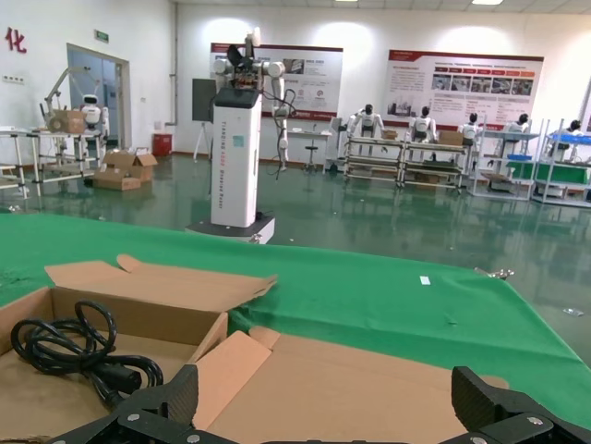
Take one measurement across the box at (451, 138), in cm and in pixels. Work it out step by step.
True size: about 40.0 cm
Endpoints: (439, 137), (462, 139)
Size in the image = sqrt((462 - 439)^2 + (139 - 137)^2) = 23 px
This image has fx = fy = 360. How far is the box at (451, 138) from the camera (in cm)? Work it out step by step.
Depth = focal length * true size / size in the image = 360 * 40.0 / 23 = 626.1 cm
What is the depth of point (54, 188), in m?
4.55
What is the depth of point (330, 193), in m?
5.24
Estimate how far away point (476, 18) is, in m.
6.08
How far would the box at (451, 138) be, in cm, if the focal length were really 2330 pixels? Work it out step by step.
Depth = focal length * true size / size in the image = 2330 * 40.0 / 23 = 4052.2 cm
